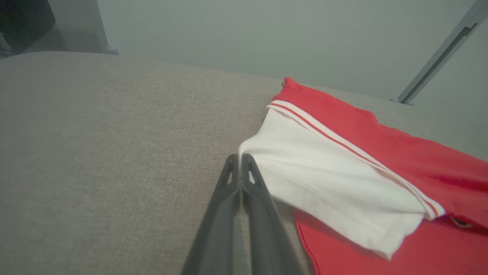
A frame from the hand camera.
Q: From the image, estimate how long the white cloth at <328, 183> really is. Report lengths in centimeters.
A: 14.0 centimeters
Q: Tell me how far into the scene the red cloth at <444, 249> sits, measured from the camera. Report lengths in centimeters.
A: 12.8 centimeters
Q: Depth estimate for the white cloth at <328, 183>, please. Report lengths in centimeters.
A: 13.2 centimeters
